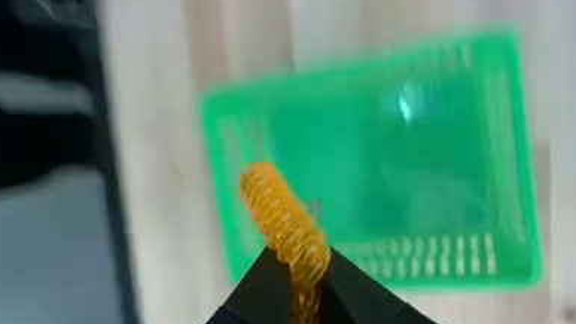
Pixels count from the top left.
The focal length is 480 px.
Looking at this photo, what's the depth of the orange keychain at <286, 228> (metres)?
The orange keychain at <286, 228> sits about 0.098 metres away.
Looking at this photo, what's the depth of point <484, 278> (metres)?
Point <484, 278> sits about 0.224 metres away.
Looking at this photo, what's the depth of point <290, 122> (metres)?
Point <290, 122> sits about 0.296 metres away.
